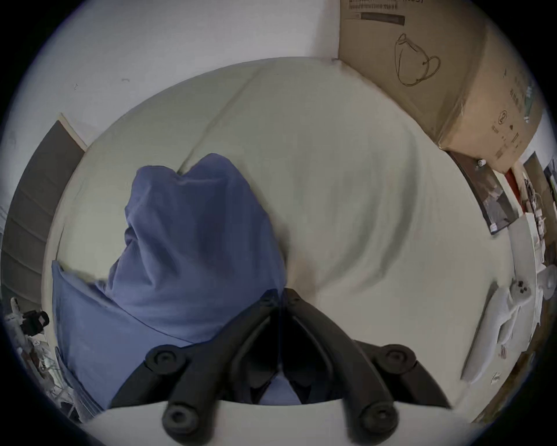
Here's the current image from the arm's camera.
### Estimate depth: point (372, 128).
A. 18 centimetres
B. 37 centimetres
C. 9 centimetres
A

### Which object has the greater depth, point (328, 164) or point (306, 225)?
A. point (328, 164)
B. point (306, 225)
A

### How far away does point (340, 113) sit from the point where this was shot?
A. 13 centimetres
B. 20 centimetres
B

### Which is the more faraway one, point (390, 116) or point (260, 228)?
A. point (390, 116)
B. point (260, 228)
A

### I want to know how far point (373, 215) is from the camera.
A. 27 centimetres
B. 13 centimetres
B

